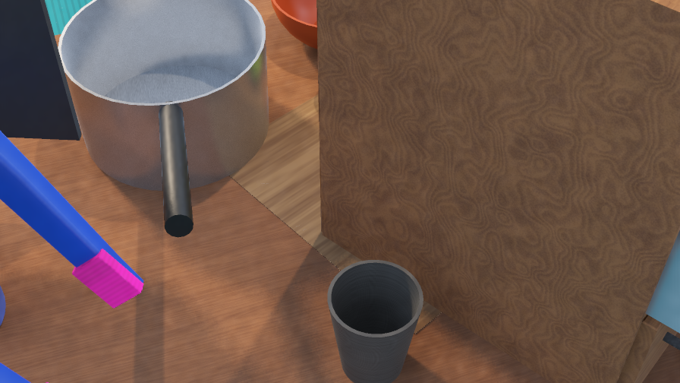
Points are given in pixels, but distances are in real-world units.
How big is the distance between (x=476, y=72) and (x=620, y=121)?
0.342 feet

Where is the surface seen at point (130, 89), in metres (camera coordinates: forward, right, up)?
(1.014, -0.231, 0.112)

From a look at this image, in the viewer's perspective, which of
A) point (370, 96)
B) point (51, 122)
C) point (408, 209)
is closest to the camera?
point (370, 96)

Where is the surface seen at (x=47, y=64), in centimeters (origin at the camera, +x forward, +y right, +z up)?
(76.9, -24.4, 10.6)

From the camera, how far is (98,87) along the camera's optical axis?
99.1cm

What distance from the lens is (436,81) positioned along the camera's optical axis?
25.51 inches

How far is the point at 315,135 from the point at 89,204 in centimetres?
23.9

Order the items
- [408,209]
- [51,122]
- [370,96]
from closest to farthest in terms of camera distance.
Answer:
[370,96] → [408,209] → [51,122]

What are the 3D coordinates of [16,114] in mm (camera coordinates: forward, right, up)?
(813, -285, 68)

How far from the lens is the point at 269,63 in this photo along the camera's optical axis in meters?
1.053

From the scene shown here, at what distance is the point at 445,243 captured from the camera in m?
0.752

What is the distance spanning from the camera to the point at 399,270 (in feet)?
2.415

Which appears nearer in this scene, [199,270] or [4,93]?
[4,93]

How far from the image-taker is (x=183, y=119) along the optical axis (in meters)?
0.827

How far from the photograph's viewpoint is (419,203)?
74.4 centimetres

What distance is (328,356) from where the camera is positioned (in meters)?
0.784

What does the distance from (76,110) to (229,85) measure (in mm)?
164

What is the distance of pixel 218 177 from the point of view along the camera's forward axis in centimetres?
92.1

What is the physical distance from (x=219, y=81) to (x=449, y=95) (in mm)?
434

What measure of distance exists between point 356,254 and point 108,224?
9.46 inches

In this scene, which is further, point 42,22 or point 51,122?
point 51,122

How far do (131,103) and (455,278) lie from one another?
0.327 metres

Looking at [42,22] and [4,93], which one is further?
[4,93]
